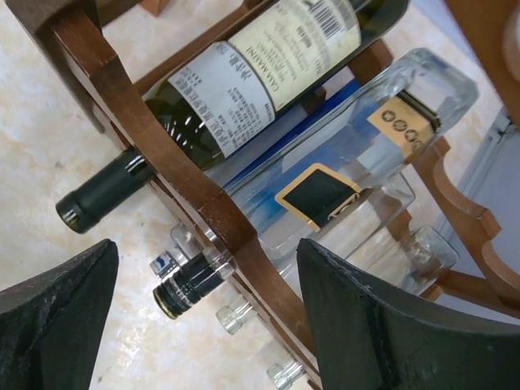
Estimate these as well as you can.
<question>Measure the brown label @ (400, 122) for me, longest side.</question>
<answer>About 1.6 inches</answer>
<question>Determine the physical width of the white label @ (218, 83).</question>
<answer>About 1.7 inches</answer>
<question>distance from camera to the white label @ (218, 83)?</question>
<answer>About 8.7 inches</answer>
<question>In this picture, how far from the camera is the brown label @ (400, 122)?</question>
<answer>About 9.6 inches</answer>
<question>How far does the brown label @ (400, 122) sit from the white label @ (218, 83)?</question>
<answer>About 5.2 inches</answer>
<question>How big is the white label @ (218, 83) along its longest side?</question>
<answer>About 2.5 inches</answer>
